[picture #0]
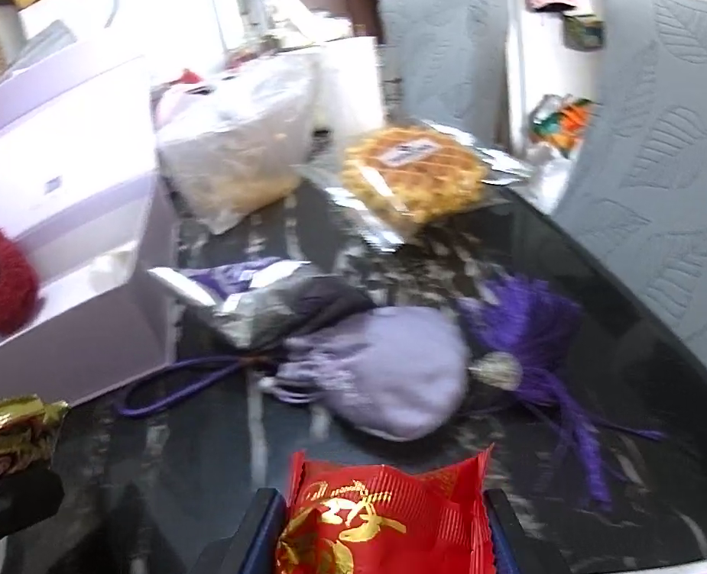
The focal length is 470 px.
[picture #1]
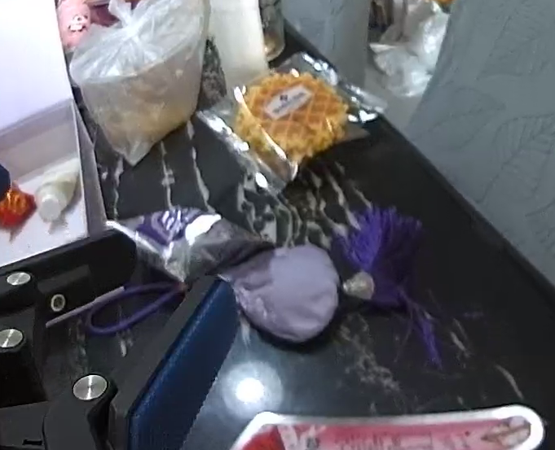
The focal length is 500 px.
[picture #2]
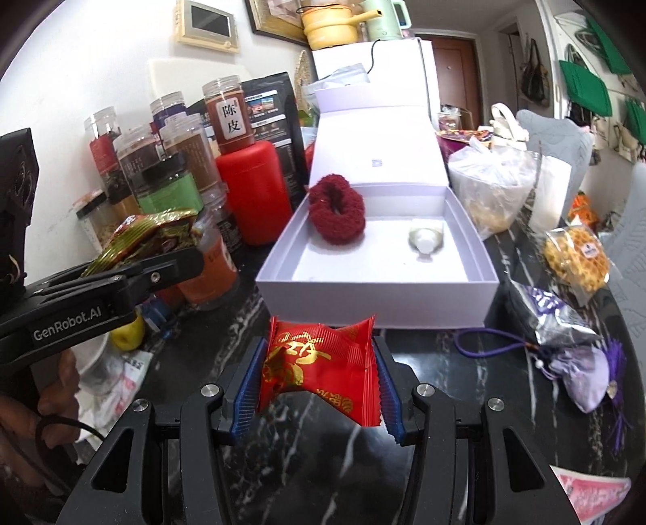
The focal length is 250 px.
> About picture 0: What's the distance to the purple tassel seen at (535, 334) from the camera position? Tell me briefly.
It's roughly 208 mm from the lens.
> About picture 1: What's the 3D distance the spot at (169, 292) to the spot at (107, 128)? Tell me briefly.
Best guess: 210 mm.
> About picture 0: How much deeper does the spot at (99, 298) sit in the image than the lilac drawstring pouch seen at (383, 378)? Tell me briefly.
Close to 45 mm.
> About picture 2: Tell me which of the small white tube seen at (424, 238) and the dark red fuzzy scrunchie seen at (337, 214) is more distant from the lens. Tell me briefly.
It would be the dark red fuzzy scrunchie.
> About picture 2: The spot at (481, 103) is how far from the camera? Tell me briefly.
About 2360 mm.
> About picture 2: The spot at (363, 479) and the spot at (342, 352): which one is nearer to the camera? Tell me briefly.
It looks like the spot at (342, 352) is nearer.
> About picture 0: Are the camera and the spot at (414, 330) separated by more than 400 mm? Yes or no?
no
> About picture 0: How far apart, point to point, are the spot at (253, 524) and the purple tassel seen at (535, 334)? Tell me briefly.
About 162 mm apart.
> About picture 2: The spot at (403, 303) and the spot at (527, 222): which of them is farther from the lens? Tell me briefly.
The spot at (527, 222) is farther.
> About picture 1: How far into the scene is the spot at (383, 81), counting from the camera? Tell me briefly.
About 1929 mm from the camera.
